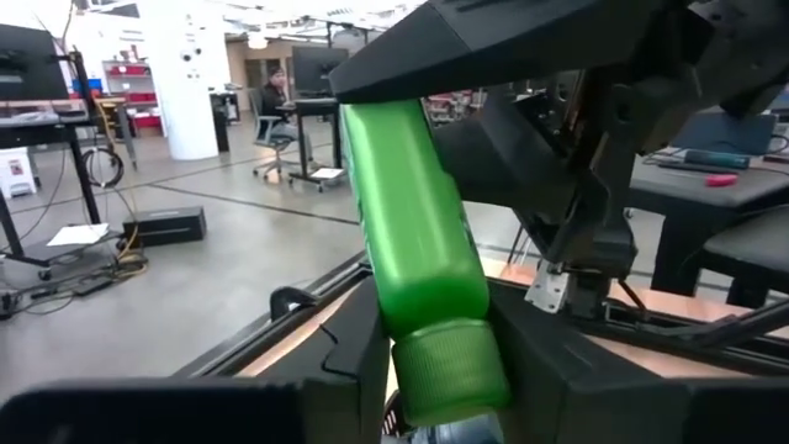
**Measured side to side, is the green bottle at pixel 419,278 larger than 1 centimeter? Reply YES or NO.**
YES

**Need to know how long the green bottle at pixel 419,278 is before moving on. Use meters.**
approximately 0.076 meters

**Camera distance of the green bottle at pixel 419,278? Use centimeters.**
approximately 8.2 centimeters

